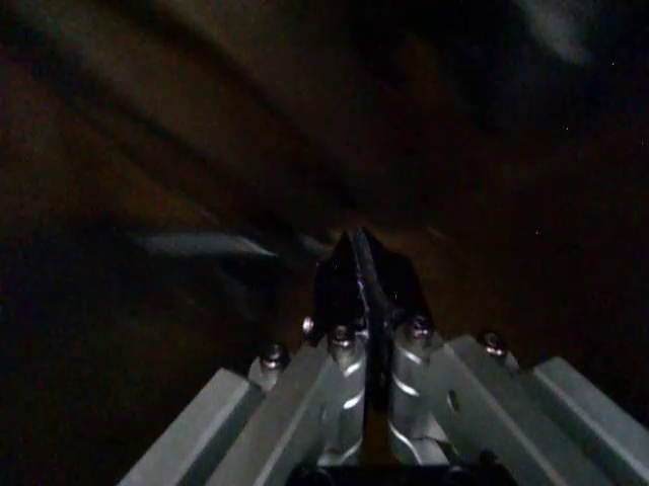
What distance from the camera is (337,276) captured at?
116 mm
